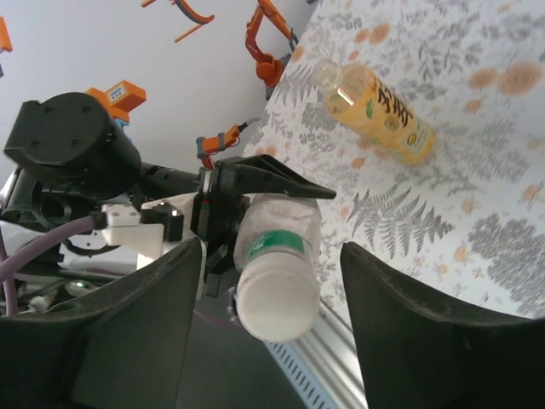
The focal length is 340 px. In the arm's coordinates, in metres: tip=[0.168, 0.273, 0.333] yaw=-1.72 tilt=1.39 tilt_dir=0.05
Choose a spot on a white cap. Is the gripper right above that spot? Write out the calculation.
White cap: pixel (278, 289)
Going straight down, the gripper lands at: (298, 254)
Error right in the image ≈ -0.007 m
Error up in the image ≈ -0.017 m
Image right, in the arm's axes = (cos(yaw), sin(yaw)) = (cos(-1.72), sin(-1.72)) = (-0.149, -0.989)
Image up, in the arm's axes = (-sin(yaw), cos(yaw)) = (0.989, -0.149)
Move = error right × image right + error up × image up = -0.007 × (-0.149, -0.989) + (-0.017) × (0.989, -0.149) = (-0.016, 0.009) m
Goal = tip + move = (0.168, 0.273) + (-0.016, 0.009) = (0.152, 0.282) m
Distance to move = √((-0.016)² + 0.009²) = 0.018 m
Lined up (within 0.02 m)? 0.018 < 0.02, so yes
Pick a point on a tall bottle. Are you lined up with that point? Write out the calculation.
Tall bottle: pixel (277, 246)
Going straight down, the gripper lands at: (298, 254)
Error right in the image ≈ -0.019 m
Error up in the image ≈ 0.008 m
Image right, in the arm's axes = (cos(yaw), sin(yaw)) = (cos(-1.72), sin(-1.72)) = (-0.149, -0.989)
Image up, in the arm's axes = (-sin(yaw), cos(yaw)) = (0.989, -0.149)
Move = error right × image right + error up × image up = -0.019 × (-0.149, -0.989) + 0.008 × (0.989, -0.149) = (0.011, 0.018) m
Goal = tip + move = (0.168, 0.273) + (0.011, 0.018) = (0.179, 0.291) m
Distance to move = √(0.011² + 0.018²) = 0.021 m
Lined up (within 0.02 m)? 0.021 ≥ 0.02, so no
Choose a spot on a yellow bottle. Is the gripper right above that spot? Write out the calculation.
Yellow bottle: pixel (358, 100)
Going straight down, the gripper lands at: (298, 254)
Error right in the image ≈ -0.032 m, after correcting for the viewing angle (in raw pixels, the point is right of the landing spot)
Error up in the image ≈ 0.195 m
Image right, in the arm's axes = (cos(yaw), sin(yaw)) = (cos(-1.72), sin(-1.72)) = (-0.149, -0.989)
Image up, in the arm's axes = (-sin(yaw), cos(yaw)) = (0.989, -0.149)
Move = error right × image right + error up × image up = -0.032 × (-0.149, -0.989) + 0.195 × (0.989, -0.149) = (0.198, 0.003) m
Goal = tip + move = (0.168, 0.273) + (0.198, 0.003) = (0.366, 0.276) m
Distance to move = √(0.198² + 0.003²) = 0.198 m
Lined up (within 0.02 m)? 0.198 ≥ 0.02, so no
